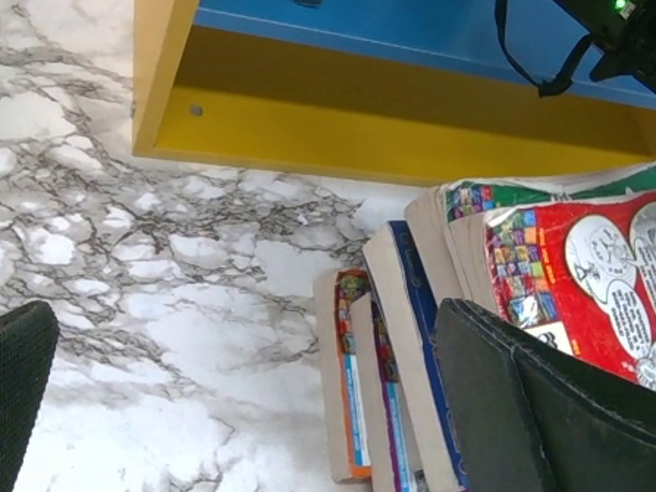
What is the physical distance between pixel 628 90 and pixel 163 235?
0.327 metres

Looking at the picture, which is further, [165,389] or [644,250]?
[165,389]

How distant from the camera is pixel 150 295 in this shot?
15.47 inches

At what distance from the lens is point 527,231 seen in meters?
0.303

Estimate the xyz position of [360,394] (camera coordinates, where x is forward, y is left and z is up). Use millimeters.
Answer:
(396, -19, -91)

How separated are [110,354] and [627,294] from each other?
28.1cm

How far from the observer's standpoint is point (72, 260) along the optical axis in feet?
1.254

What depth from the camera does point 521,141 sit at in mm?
581

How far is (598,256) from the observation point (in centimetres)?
32.1

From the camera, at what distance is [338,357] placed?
40.2 cm

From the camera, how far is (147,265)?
1.316 ft

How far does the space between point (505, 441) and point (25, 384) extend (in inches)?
3.68

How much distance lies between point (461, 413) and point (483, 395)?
14mm

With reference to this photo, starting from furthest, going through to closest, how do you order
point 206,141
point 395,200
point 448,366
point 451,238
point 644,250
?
point 395,200 > point 206,141 > point 644,250 > point 451,238 > point 448,366

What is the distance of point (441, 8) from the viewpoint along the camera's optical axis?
1.303 ft

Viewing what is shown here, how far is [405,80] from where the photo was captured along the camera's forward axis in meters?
0.552

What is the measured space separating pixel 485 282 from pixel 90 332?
22.7cm

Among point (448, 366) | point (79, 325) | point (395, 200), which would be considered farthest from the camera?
point (395, 200)

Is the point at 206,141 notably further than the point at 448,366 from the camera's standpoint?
Yes

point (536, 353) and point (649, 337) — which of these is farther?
point (649, 337)

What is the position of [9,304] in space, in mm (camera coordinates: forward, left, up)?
(355, 186, -34)

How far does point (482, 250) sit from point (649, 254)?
0.104 meters

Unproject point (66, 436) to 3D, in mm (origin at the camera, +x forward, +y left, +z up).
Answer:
(340, 144, -105)
